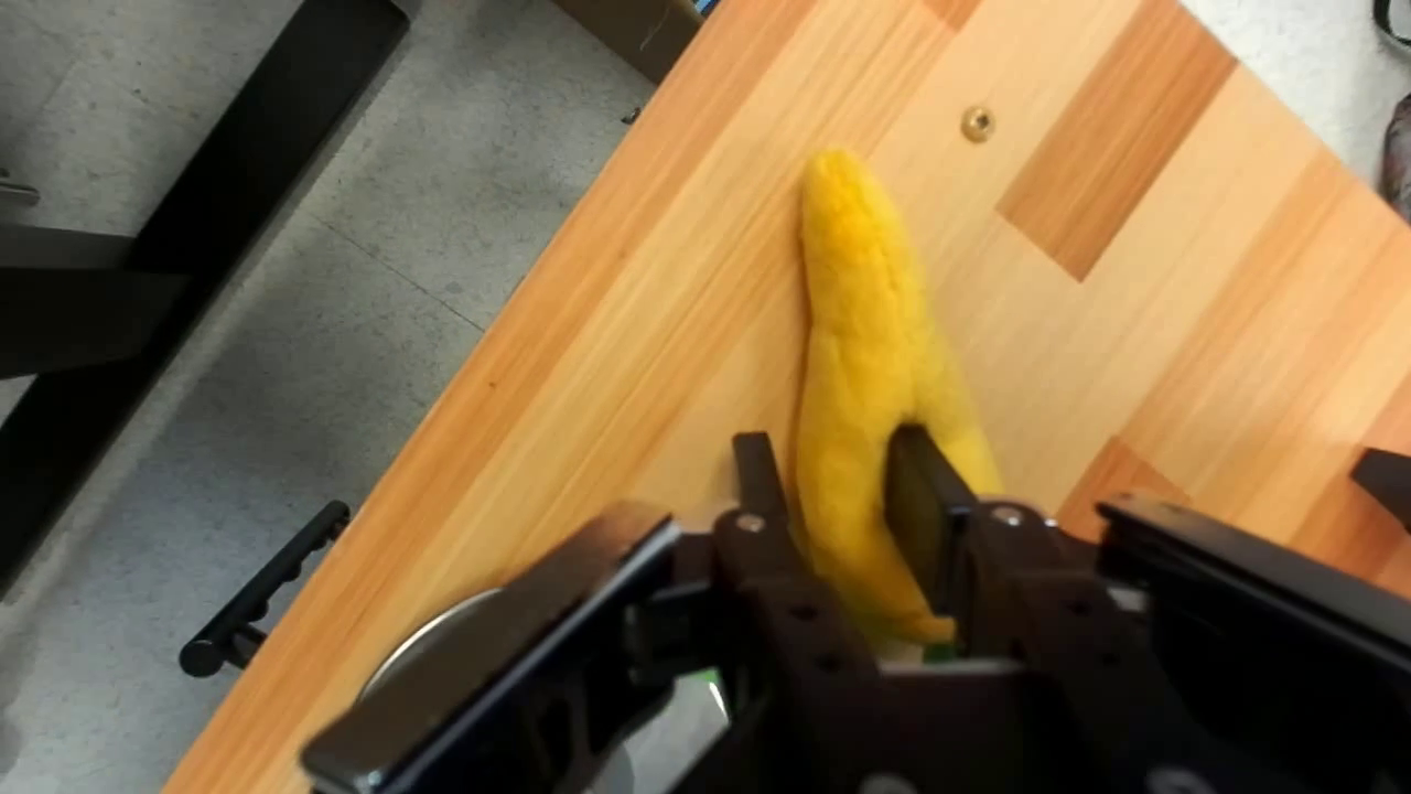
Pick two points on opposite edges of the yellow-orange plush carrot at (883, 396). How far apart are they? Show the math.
Physical size ≈ 3.6 cm
Opposite edges: (800, 394), (969, 400)
Apparent size = sqrt((969 - 800)^2 + (400 - 394)^2) = 169 px
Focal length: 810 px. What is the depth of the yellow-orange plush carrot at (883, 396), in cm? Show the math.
Depth = focal length * physical size / apparent size = 810 * 3.6 / 169 = 17.3 cm
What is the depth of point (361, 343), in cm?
71.5
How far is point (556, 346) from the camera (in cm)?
18.0
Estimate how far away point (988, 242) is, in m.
0.194
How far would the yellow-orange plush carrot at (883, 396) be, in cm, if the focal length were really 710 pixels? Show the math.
Depth = focal length * physical size / apparent size = 710 * 3.6 / 169 = 15.1 cm
